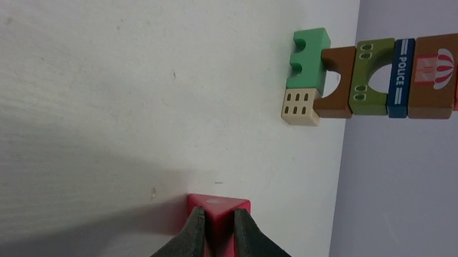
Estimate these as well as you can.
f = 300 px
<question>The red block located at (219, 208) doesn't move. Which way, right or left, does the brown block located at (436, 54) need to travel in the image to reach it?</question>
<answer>left</answer>
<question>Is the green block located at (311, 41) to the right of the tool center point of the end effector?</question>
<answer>Yes</answer>
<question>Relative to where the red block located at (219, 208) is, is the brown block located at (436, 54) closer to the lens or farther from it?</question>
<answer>farther</answer>
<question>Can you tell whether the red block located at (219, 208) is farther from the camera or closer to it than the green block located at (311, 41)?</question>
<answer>closer</answer>
